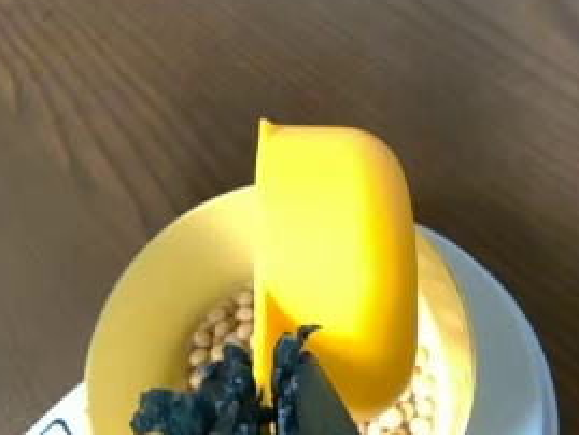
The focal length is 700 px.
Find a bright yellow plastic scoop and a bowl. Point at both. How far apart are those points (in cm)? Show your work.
Bright yellow plastic scoop: pixel (332, 244), depth ≈ 12.5 cm
Bowl: pixel (194, 263), depth ≈ 25.2 cm
Difference across the image ≈ 4.0 cm
Depth difference = 25.2 − 12.5 = 12.7 cm
Total distance = √(difference across the image² + depth difference²) = √(4.0² + 12.7²) = 13.3 cm
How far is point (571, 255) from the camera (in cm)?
28.2
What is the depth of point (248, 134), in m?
0.368
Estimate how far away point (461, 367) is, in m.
0.191
